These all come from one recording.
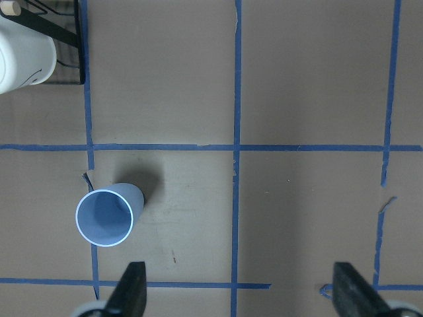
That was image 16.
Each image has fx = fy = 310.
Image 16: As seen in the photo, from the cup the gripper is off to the right.
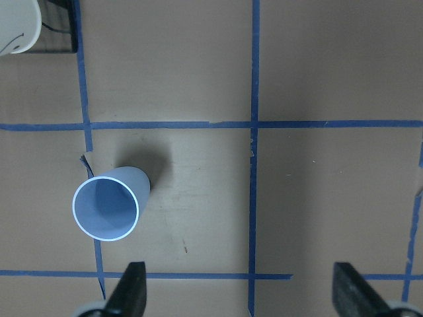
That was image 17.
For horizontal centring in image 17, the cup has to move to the right.
